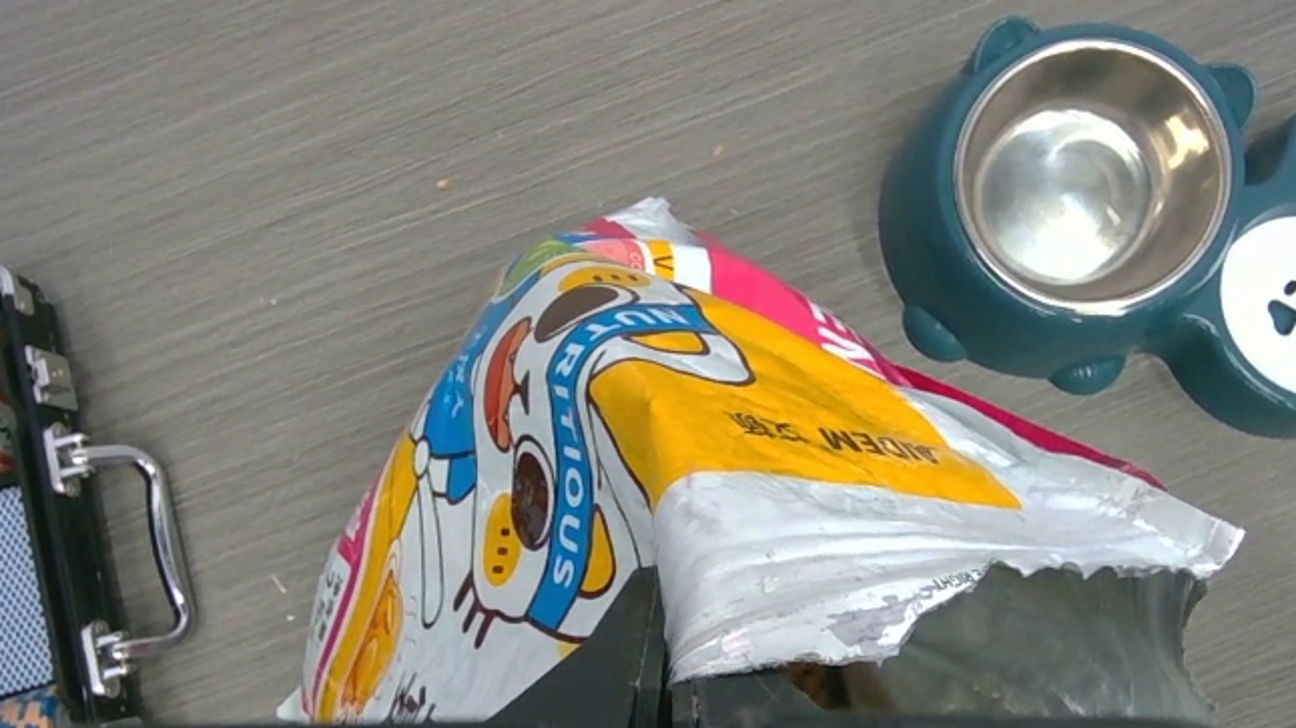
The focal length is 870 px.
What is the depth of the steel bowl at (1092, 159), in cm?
37.9
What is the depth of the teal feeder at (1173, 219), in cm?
36.9
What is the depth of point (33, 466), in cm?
39.5
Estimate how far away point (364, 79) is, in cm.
45.9
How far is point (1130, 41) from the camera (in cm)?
37.4
